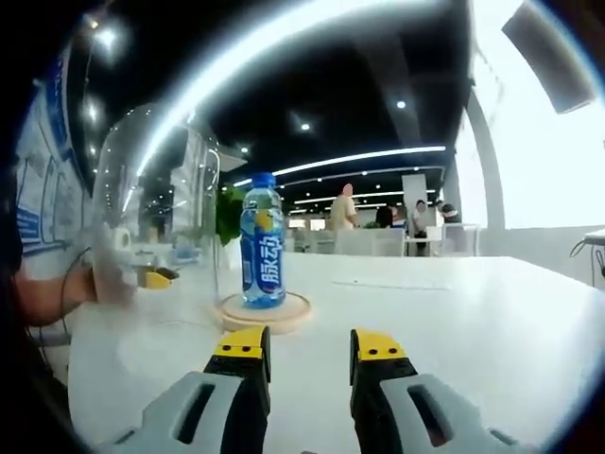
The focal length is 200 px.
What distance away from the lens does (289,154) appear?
3944mm

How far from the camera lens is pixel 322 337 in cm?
22.4

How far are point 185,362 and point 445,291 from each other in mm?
462

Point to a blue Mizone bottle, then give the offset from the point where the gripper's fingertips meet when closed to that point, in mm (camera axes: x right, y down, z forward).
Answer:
(262, 242), offset (-80, -41, 151)

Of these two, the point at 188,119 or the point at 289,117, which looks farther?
the point at 289,117

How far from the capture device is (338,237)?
4.610 ft

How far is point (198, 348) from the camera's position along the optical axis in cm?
16.9

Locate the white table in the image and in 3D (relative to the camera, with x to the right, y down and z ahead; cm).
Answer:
(473, 312), at (25.5, 12.5, 21.7)

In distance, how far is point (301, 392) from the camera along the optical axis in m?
0.12

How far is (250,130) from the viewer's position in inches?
119.38

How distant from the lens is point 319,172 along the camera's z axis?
4.74 meters

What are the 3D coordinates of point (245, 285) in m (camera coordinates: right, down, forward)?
(-0.103, 0.082, 0.293)

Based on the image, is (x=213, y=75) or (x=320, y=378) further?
(x=213, y=75)

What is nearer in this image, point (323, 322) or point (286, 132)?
point (323, 322)

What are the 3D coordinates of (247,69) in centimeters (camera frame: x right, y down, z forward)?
(-77.6, -199.0, 173.1)

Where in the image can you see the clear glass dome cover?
(155, 213)

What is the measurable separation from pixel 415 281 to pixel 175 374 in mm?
530

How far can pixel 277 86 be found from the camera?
2.12 metres

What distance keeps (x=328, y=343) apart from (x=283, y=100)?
119.02 inches

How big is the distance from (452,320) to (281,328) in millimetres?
243
